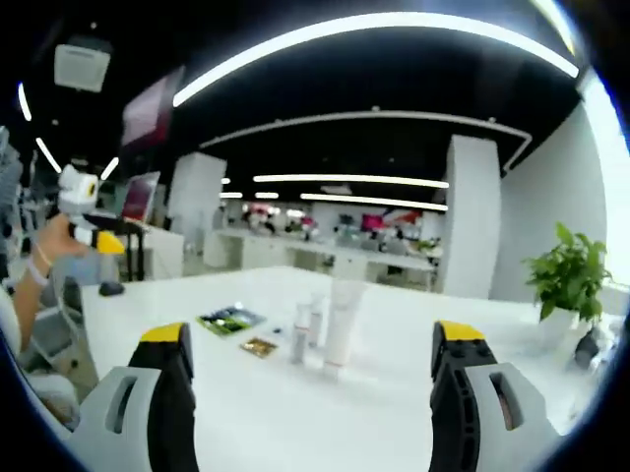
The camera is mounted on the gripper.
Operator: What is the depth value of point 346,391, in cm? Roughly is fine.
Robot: 27 cm
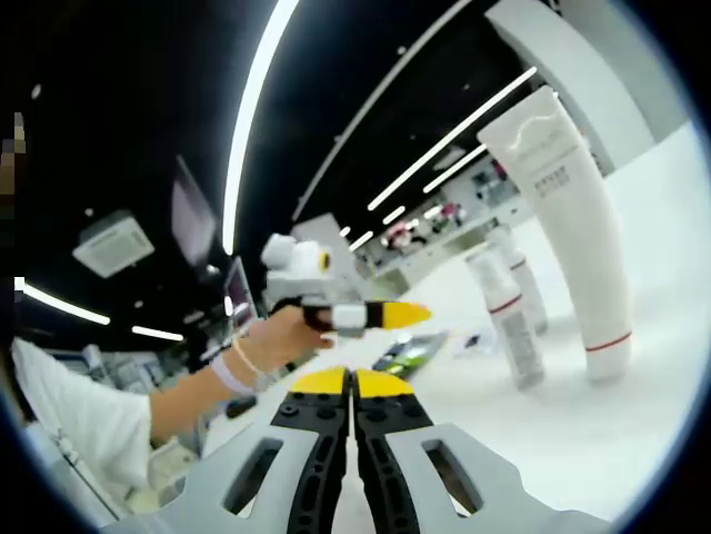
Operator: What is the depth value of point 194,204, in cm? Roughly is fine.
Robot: 72 cm
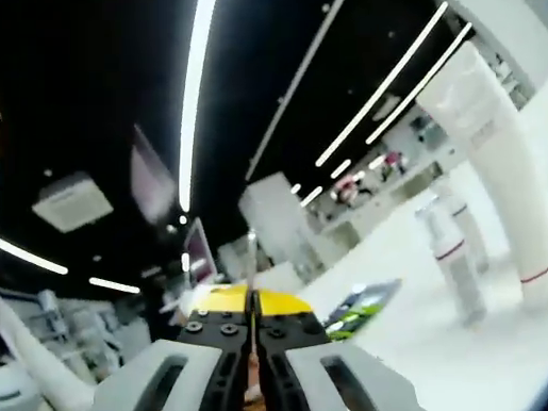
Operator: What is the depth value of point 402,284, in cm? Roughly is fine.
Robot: 31 cm
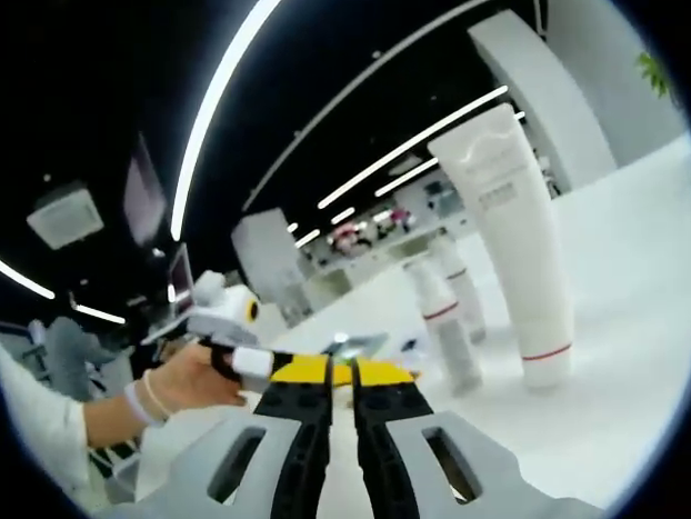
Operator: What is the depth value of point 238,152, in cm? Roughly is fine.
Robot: 292 cm
